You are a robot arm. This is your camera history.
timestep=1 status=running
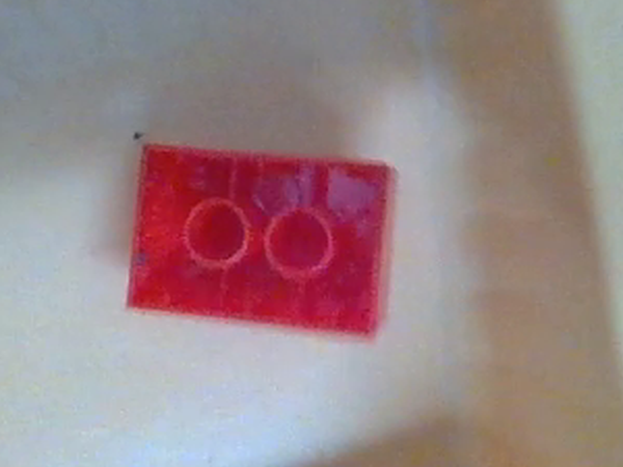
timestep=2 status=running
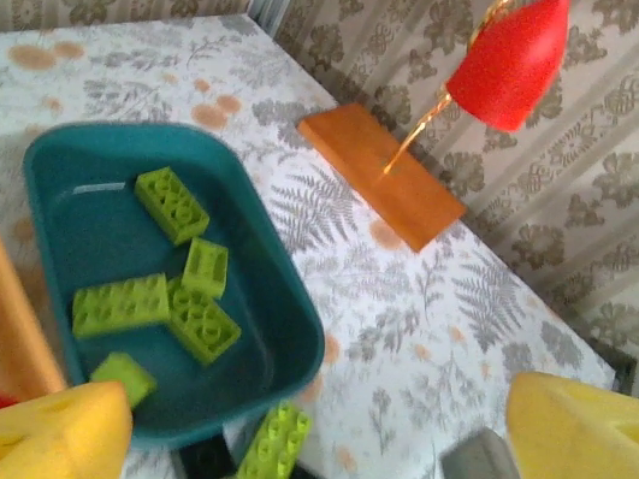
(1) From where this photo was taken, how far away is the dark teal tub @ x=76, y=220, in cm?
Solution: About 37.1 cm
